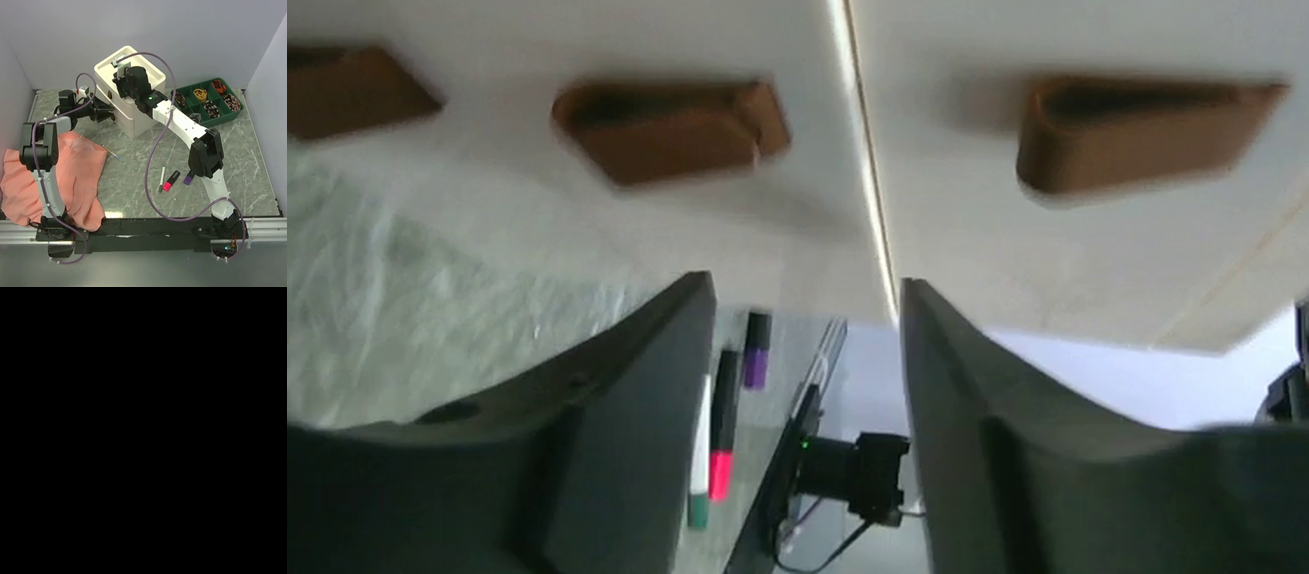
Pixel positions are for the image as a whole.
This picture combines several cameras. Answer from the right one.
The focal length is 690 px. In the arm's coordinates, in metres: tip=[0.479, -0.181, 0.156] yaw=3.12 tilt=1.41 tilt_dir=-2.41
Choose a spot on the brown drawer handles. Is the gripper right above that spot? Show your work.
Brown drawer handles: at (674, 127)
Where the gripper would land: (296, 253)
Gap right in the image ≈ -0.032 m (as if seen from straight overhead; perspective puts the point's pixel right of the landing spot)
Gap up in the image ≈ 0.035 m
Image right, in the arm's axes = (cos(yaw), sin(yaw)) = (cos(3.12), sin(3.12)) = (-1.000, 0.022)
Image up, in the arm's axes = (-sin(yaw), cos(yaw)) = (-0.022, -1.000)
Move = gap right × image right + gap up × image up = -0.032 × (-1.000, 0.022) + 0.035 × (-0.022, -1.000) = (0.031, -0.036) m
Target = tip + move = (0.479, -0.181) + (0.031, -0.036) = (0.510, -0.217) m
Length of the move = √(0.031² + (-0.036)²) = 0.048 m
Lined up (within 0.02 m)? 0.048 ≥ 0.02, so no
